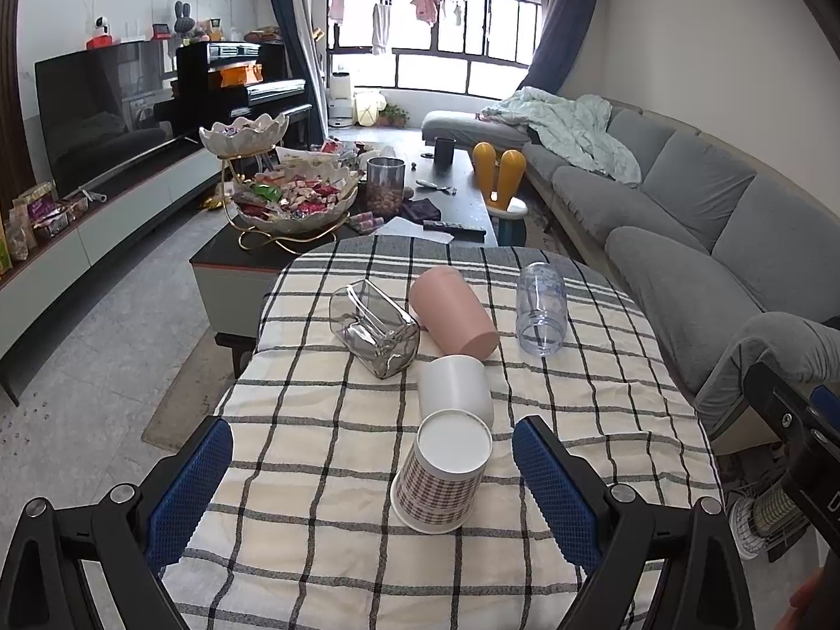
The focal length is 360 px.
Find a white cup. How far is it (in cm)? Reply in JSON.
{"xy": [452, 380], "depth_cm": 30.5}
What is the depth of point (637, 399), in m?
0.347
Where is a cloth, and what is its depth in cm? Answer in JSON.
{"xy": [300, 575], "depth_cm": 21.8}
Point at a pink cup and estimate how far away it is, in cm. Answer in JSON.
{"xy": [445, 304], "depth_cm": 38.9}
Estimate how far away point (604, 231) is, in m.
1.104
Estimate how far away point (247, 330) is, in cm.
83.6
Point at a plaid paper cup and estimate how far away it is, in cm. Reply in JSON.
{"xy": [433, 493], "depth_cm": 22.3}
